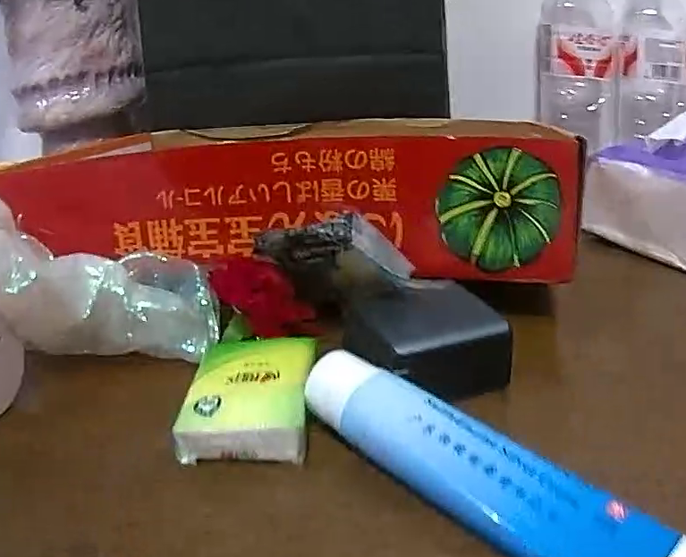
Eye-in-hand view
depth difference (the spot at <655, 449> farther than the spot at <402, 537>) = 0.033 meters
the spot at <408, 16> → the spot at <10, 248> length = 0.338 meters
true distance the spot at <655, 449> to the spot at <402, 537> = 0.107 meters
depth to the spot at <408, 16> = 0.479 meters
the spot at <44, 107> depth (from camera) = 0.547 meters
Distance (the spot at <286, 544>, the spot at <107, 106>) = 0.483 meters
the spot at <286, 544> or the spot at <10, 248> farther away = The spot at <10, 248>
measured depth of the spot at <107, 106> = 0.564 meters
